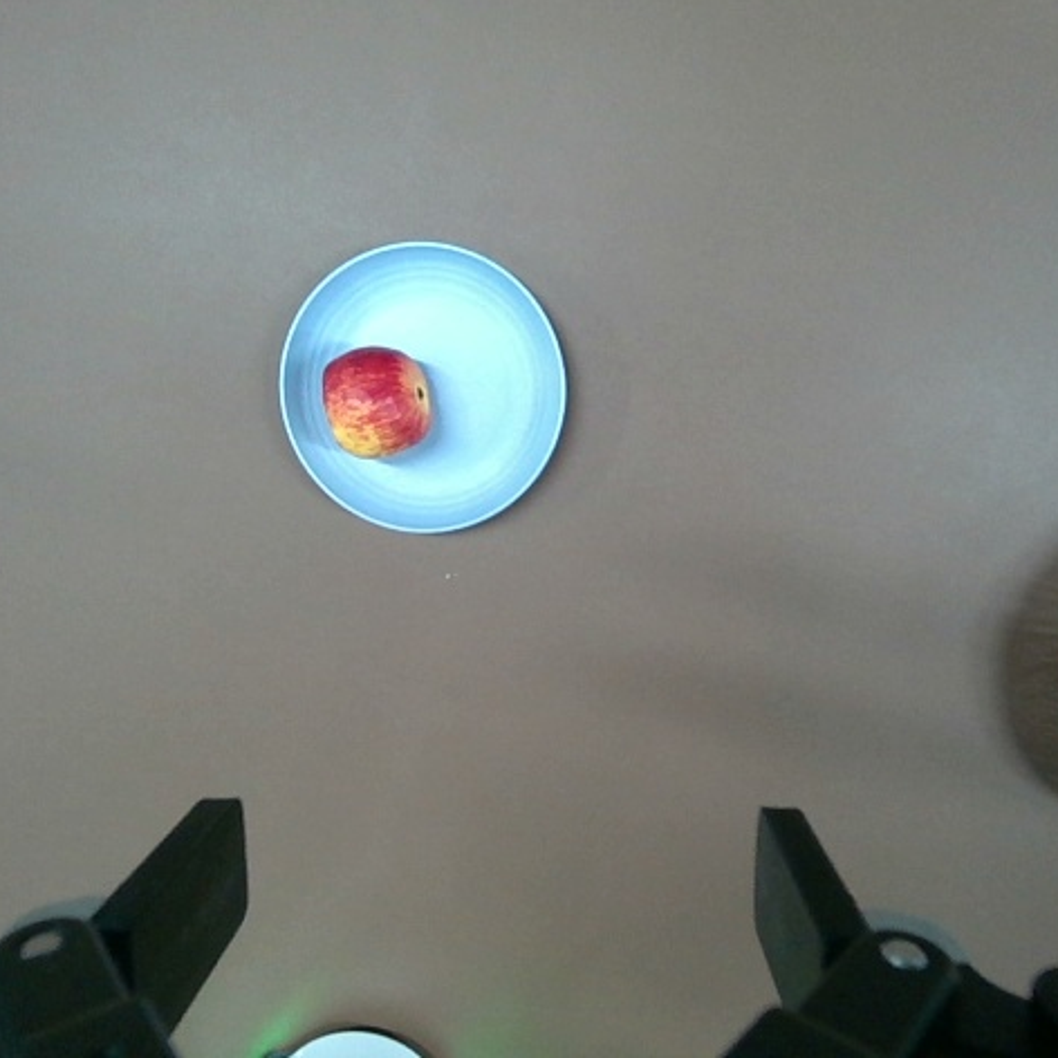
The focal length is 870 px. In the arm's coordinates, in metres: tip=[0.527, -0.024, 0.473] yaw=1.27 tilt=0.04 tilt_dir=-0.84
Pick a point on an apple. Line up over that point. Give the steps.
Apple: pixel (373, 386)
Where the gripper would land: (556, 534)
Error right in the picture ≈ -0.112 m
Error up in the picture ≈ 0.107 m
Picture right, in the arm's axes = (cos(yaw), sin(yaw)) = (cos(1.27), sin(1.27)) = (0.296, 0.955)
Picture up, in the arm's axes = (-sin(yaw), cos(yaw)) = (-0.955, 0.296)
Move = error right × picture right + error up × picture up = -0.112 × (0.296, 0.955) + 0.107 × (-0.955, 0.296) = (-0.135, -0.075) m
New position = tip + move = (0.527, -0.024) + (-0.135, -0.075) = (0.392, -0.099) m
Distance to move = √((-0.135)² + (-0.075)²) = 0.154 m
Lined up already (within 0.02 m)? 0.154 ≥ 0.02, so no
